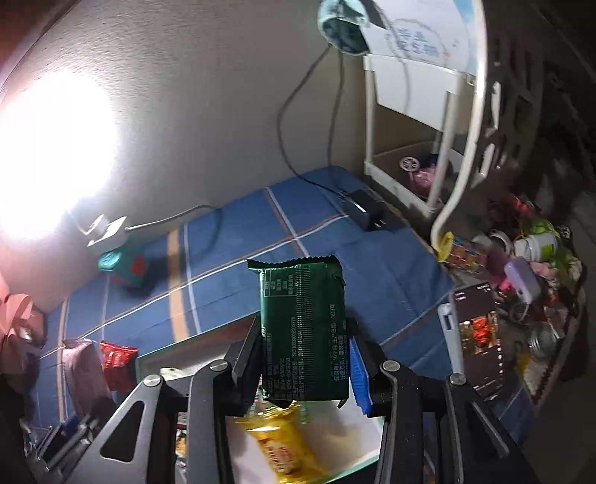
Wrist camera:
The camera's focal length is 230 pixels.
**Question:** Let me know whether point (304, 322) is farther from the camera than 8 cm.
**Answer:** yes

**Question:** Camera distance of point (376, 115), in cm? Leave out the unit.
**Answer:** 43.9

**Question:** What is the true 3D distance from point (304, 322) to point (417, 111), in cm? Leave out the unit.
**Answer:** 40.2

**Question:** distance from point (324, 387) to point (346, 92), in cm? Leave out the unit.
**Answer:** 52.6

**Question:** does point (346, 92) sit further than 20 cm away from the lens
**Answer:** yes

